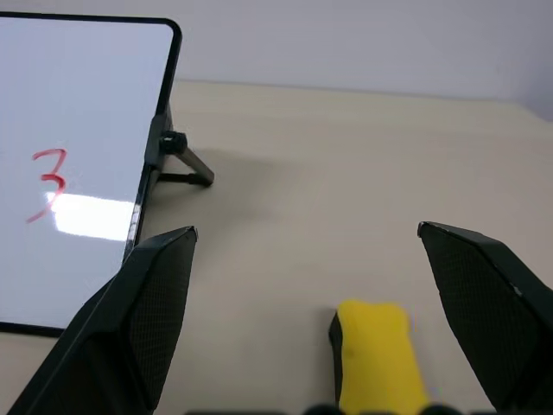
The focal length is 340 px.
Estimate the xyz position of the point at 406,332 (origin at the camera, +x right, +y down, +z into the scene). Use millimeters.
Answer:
(71, 66, 179)

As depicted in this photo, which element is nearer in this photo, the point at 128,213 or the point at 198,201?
the point at 128,213

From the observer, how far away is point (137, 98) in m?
0.231

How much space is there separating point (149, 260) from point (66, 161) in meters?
0.182

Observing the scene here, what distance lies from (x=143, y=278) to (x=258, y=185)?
25.0cm

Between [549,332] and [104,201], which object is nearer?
[549,332]

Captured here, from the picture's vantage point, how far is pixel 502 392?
2.63 inches

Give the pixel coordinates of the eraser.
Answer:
(378, 354)

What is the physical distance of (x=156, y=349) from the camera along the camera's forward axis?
0.232 feet

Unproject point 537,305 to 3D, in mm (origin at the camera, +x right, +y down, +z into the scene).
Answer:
(47, 18, 60)

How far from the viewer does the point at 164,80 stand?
237 millimetres

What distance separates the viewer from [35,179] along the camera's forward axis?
210 millimetres

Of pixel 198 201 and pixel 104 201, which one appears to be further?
pixel 198 201

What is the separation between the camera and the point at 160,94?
0.233 m

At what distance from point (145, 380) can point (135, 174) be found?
0.554ft

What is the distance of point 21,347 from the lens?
0.604 ft

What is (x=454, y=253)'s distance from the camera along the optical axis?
0.085m

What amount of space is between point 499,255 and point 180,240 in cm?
7.4
